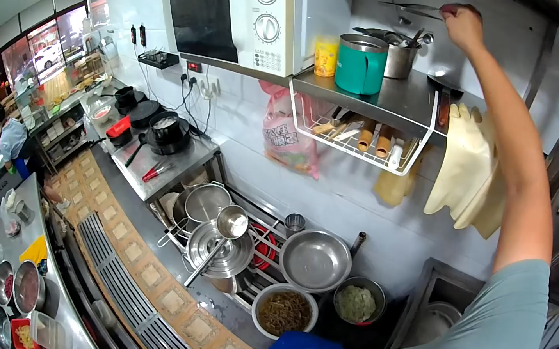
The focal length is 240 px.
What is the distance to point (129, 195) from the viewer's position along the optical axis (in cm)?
209.9

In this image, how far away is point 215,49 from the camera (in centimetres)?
116.5

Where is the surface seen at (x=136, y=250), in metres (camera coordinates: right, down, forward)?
(-1.203, 0.664, 1.677)

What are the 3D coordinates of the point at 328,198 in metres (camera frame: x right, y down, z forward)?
(0.230, 0.117, 1.126)

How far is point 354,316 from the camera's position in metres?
1.227

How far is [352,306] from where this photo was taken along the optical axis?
1298 millimetres

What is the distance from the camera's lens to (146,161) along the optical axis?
52.75 inches

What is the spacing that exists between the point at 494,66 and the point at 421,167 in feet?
1.753

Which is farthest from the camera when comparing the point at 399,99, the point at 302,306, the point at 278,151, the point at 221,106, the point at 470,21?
the point at 221,106

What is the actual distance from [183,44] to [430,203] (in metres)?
1.434

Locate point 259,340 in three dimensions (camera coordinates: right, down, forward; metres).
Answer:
(-0.153, 1.114, 1.310)

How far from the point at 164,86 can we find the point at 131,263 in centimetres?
141.6

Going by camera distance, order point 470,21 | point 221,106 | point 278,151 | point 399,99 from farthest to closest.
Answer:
1. point 221,106
2. point 278,151
3. point 399,99
4. point 470,21

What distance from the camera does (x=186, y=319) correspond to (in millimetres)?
1326

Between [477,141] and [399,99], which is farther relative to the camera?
[399,99]

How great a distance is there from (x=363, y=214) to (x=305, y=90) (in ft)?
2.399

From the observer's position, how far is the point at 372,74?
40.3cm

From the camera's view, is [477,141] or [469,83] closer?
[477,141]

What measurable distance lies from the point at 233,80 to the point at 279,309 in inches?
43.15

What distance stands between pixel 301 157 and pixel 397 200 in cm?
38.5

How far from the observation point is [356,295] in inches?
52.64

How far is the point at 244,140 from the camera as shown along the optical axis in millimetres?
1315
